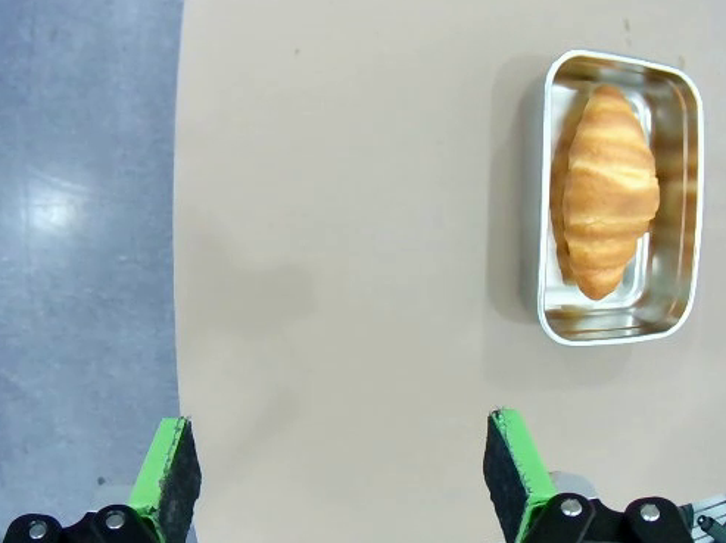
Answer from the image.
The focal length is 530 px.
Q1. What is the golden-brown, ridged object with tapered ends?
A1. It looks like a croissant.

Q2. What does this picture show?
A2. A croissant sits in a rectangular metal tin on a beige surface, with the two green-and-black fingers of a gripper at the bottom edge and a blue-grey floor on the left.

Q3. From where this photo was taken, how far away is the tan bench near (342, 186)? Use centimetres. Roughly is fine.
A3. 34 cm

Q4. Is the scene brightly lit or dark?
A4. It is brightly lit, with only soft shadows.

